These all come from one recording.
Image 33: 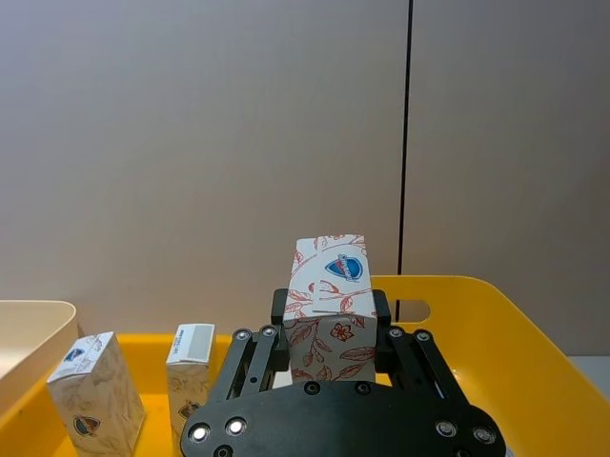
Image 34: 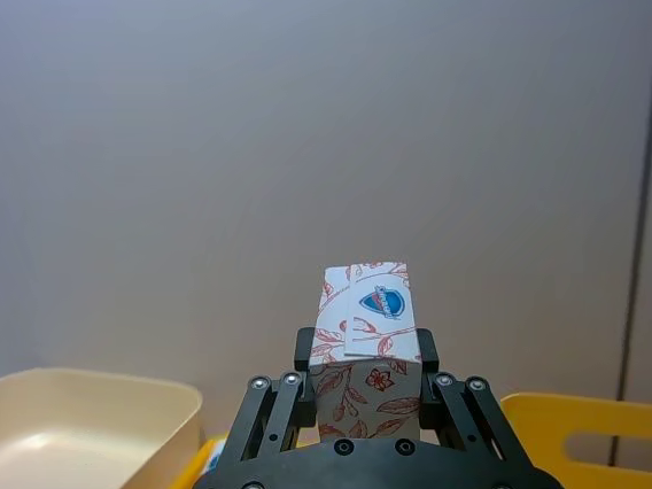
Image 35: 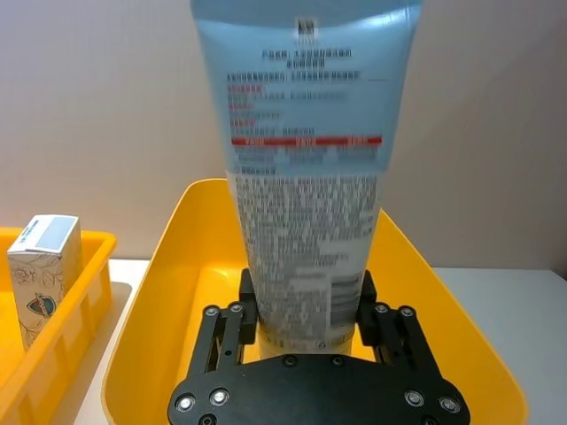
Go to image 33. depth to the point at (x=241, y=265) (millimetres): 448
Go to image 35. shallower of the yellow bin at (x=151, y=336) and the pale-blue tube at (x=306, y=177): pale-blue tube
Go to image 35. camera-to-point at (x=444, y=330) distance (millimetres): 239
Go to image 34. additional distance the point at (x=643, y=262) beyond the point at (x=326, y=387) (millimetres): 211
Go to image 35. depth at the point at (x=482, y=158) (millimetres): 429
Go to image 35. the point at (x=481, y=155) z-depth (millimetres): 426
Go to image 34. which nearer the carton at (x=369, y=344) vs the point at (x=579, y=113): carton at (x=369, y=344)
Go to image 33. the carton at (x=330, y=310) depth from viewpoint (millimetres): 146
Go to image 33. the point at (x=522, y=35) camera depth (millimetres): 364
